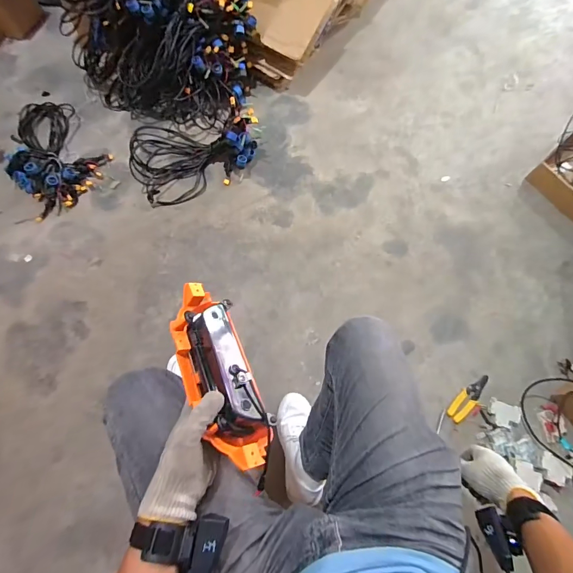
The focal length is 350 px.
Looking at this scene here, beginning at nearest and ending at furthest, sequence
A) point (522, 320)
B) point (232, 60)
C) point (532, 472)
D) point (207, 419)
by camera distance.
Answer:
point (207, 419)
point (532, 472)
point (522, 320)
point (232, 60)

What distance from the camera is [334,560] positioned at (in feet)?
1.298

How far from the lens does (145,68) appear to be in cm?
113.5

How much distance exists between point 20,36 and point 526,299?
2051 mm

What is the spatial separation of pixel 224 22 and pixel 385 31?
67.2 centimetres

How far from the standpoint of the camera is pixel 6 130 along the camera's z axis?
4.173 feet

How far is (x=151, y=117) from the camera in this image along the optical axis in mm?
1214

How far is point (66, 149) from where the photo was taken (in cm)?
117.0

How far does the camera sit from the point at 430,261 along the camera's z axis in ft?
3.541

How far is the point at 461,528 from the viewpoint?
466mm

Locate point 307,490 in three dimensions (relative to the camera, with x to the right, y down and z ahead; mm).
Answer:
(46, 435, 748)

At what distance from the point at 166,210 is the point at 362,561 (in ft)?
3.308

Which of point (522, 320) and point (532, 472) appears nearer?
point (532, 472)

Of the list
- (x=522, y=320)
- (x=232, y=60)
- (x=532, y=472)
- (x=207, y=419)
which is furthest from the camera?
(x=232, y=60)

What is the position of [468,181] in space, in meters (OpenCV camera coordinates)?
(0.590, -0.340, 1.141)

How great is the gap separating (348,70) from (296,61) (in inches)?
9.35

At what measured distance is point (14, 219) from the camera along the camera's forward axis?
114.1cm

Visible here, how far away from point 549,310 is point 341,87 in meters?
0.995

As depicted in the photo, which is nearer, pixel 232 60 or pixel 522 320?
pixel 522 320

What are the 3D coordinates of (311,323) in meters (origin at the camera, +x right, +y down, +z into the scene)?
(0.072, 0.107, 1.005)

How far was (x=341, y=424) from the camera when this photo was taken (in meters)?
0.565

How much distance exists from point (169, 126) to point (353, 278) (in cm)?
79.7

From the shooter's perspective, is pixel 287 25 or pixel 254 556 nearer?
pixel 254 556
